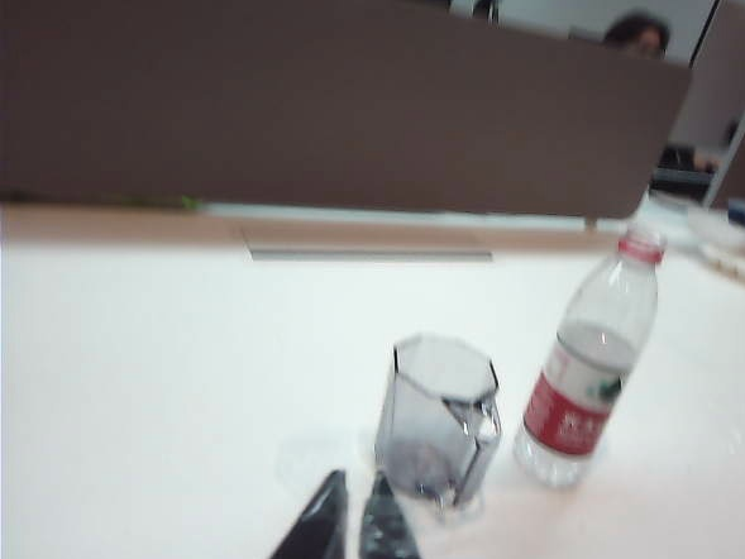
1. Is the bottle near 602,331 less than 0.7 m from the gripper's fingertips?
yes
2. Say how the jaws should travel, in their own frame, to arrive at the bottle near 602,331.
right 0.143 m / down 0.167 m / forward 0.279 m
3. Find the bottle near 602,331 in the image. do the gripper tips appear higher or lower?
lower
